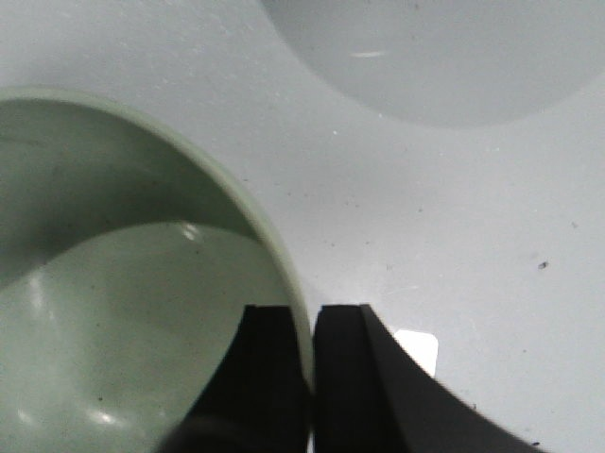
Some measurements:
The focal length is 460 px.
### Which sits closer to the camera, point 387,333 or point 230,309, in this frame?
point 387,333

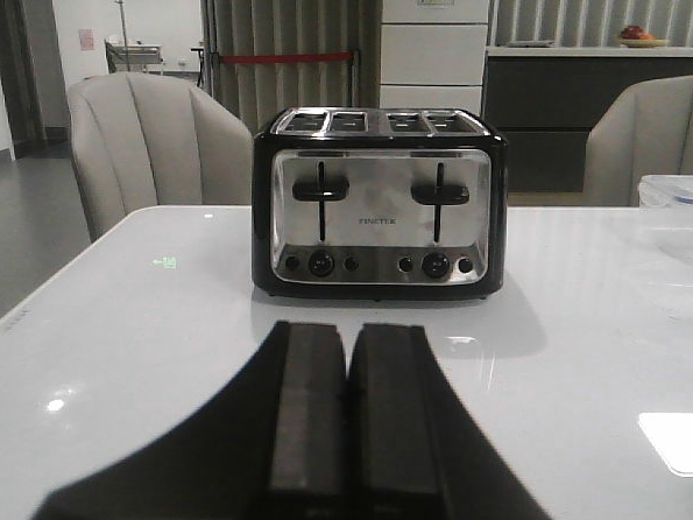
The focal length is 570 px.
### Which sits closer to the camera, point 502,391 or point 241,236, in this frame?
point 502,391

